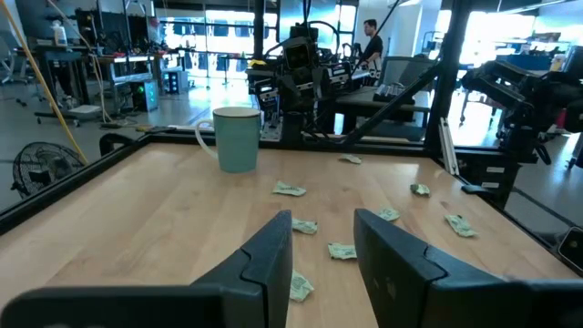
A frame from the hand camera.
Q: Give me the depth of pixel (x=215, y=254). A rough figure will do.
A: Roughly 36 centimeters
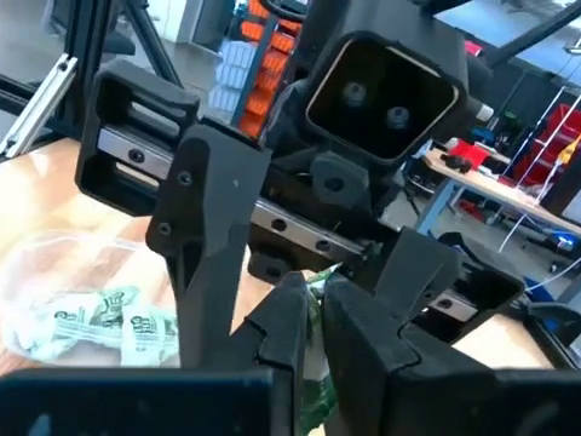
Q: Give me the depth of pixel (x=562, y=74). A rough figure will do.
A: Roughly 422 centimeters
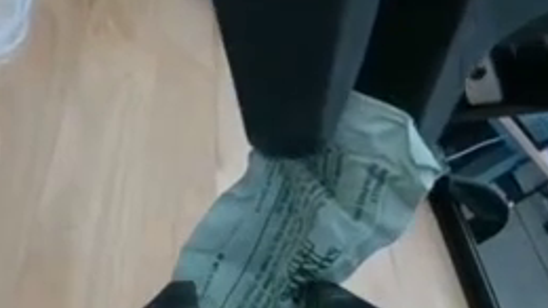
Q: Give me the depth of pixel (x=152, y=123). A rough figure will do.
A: Roughly 33 centimeters
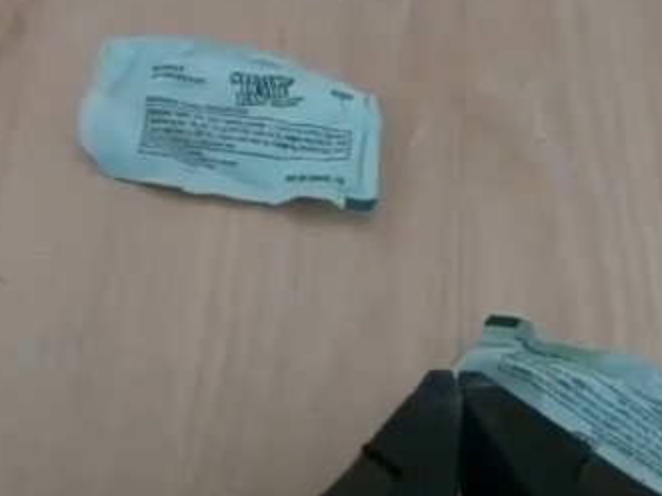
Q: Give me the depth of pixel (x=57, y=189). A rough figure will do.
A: Roughly 13 centimeters
